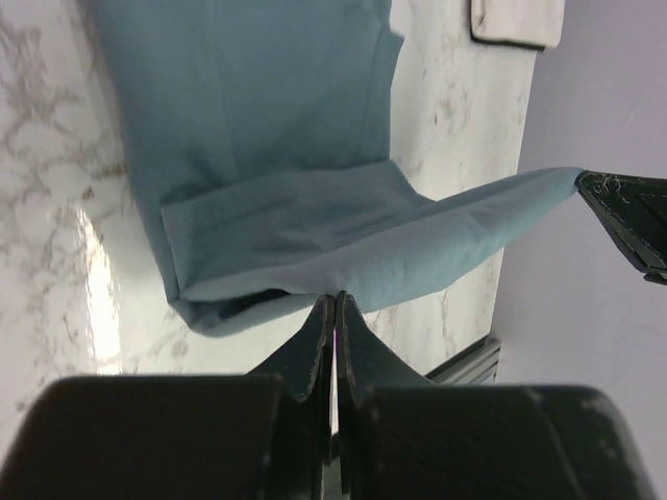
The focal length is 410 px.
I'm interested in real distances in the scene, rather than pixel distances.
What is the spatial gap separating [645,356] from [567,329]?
118 millimetres

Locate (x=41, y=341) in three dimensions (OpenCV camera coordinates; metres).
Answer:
(-0.173, 0.052, 0.233)

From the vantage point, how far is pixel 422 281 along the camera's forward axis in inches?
7.91

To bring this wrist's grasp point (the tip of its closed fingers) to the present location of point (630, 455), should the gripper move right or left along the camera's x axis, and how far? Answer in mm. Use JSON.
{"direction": "right", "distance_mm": 23}

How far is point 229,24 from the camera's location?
0.27 m

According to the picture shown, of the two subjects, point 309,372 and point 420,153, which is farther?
point 420,153

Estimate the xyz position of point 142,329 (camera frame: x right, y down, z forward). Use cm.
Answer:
(-13.4, 5.3, 27.6)

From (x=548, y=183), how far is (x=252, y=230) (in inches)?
8.34

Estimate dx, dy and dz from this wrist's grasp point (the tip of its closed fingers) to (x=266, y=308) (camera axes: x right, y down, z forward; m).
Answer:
(-0.040, 0.014, 0.083)

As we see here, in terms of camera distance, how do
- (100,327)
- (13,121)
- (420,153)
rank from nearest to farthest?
(13,121), (100,327), (420,153)

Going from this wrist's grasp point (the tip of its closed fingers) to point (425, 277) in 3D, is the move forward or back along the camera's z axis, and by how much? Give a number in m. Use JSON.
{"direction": "forward", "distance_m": 0.052}

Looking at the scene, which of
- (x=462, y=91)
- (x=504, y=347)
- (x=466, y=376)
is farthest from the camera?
(x=504, y=347)

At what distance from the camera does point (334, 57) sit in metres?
0.33

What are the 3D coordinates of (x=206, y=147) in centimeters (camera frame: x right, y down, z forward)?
(-8.9, -7.0, 27.3)

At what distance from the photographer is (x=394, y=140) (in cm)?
42.8

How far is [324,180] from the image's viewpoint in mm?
345

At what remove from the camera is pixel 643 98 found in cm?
61.0

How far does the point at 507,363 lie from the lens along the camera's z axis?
2.691 ft

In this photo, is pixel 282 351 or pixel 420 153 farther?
pixel 420 153

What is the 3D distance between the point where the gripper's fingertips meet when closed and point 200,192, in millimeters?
168

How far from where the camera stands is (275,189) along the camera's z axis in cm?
31.5

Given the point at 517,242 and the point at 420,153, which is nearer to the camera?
the point at 420,153

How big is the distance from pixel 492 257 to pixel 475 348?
173mm

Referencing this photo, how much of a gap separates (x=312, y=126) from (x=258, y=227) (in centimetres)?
10.0

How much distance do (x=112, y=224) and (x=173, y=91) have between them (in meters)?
0.09

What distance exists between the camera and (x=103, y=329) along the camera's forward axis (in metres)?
0.26

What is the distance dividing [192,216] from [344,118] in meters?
0.17
